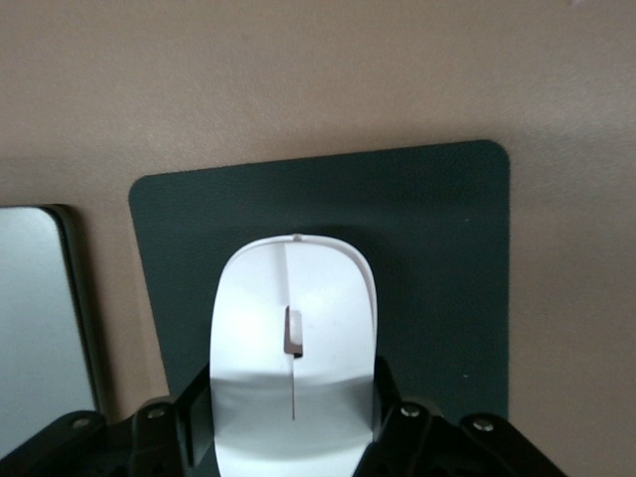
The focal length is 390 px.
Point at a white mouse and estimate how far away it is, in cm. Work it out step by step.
Pixel: (294, 320)
Opposite edges: (210, 355), (374, 355)
Apparent size = 374 - 210 = 164 px
Real size ~ 5.8 cm
Depth = focal length * real size / apparent size = 390 * 5.8 / 164 = 13.8 cm
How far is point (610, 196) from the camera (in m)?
0.16
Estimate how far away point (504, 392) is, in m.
0.18
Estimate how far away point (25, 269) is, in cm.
16.5
